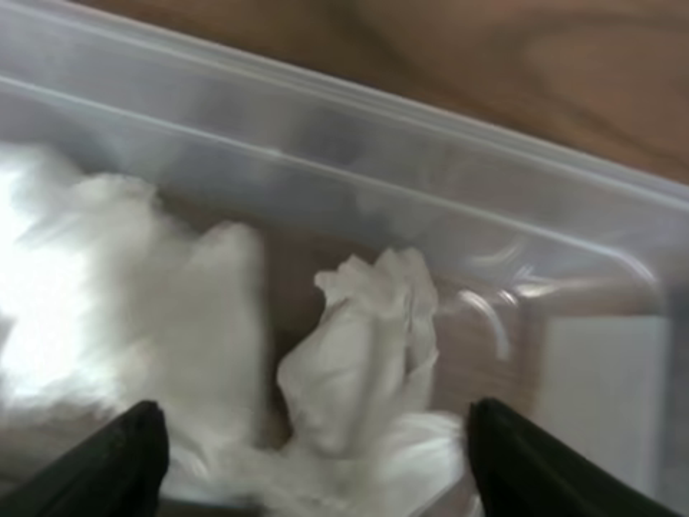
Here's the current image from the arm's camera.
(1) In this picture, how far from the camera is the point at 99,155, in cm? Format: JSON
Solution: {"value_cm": 16.4}
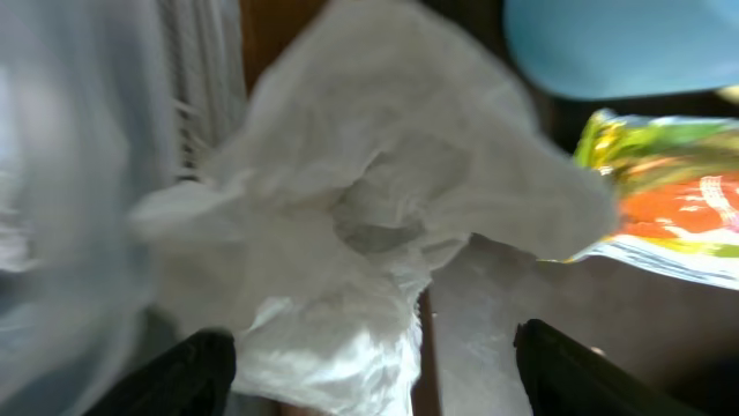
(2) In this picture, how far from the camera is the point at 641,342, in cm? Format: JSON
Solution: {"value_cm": 13.8}
